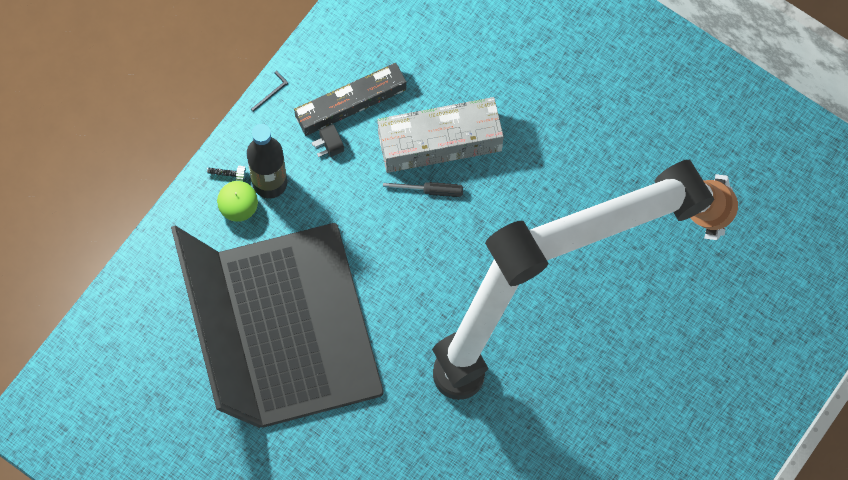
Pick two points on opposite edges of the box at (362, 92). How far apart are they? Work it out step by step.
True size ≈ 19.4 cm
Edges: (299, 122), (402, 75)
Size in pixels = √((402 − 299)² + (122 − 75)²) = 113 px
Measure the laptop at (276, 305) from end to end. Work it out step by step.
True size ≈ 31.0 cm
Edges: (260, 241), (304, 416)
Size in pixels = √((304 − 260)² + (416 − 241)²) = 180 px
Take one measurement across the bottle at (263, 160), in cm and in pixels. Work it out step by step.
True size ≈ 5.9 cm
Edges: (248, 164), (283, 157)
Size in pixels = √((283 − 248)² + (164 − 157)²) = 36 px
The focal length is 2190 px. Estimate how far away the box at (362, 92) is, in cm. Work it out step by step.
Distance = focal length × true size ÷ size in pixels = 2190 × 19.4 ÷ 113 = 376.0 cm
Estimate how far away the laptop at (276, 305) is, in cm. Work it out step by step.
Distance = focal length × true size ÷ size in pixels = 2190 × 31.0 ÷ 180 = 377.2 cm
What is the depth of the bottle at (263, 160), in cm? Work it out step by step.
Distance = focal length × true size ÷ size in pixels = 2190 × 5.9 ÷ 36 = 358.9 cm
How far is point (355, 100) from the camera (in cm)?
371.4
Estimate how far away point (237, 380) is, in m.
3.51
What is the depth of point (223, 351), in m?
3.49
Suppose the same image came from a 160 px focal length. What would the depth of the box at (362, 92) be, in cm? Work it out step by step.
Distance = focal length × true size ÷ size in pixels = 160 × 19.4 ÷ 113 = 27.5 cm
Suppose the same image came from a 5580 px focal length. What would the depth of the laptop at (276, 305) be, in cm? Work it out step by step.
Distance = focal length × true size ÷ size in pixels = 5580 × 31.0 ÷ 180 = 961.0 cm
